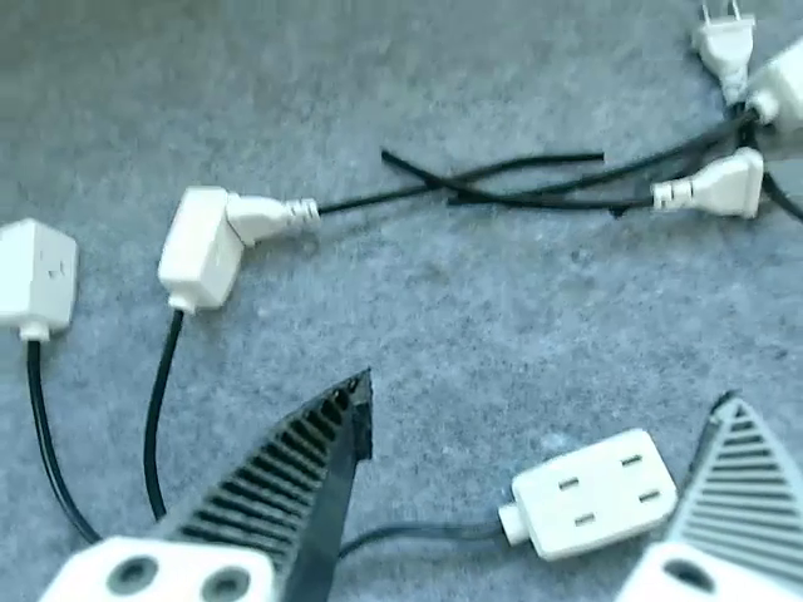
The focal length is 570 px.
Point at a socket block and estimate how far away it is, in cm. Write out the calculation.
Location: (590, 491)
Endpoints: (503, 530), (666, 470)
Apparent size = √((666 − 503)² + (530 − 470)²) = 174 px
True size ≈ 5.6 cm
Depth = focal length × true size / apparent size = 570 × 5.6 / 174 = 18.3 cm
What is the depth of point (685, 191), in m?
0.211
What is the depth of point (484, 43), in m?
0.250
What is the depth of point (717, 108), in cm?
22.2
